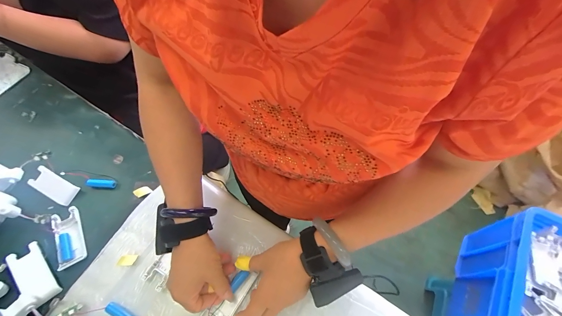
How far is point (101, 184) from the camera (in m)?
0.465
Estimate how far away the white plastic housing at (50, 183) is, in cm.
46.5
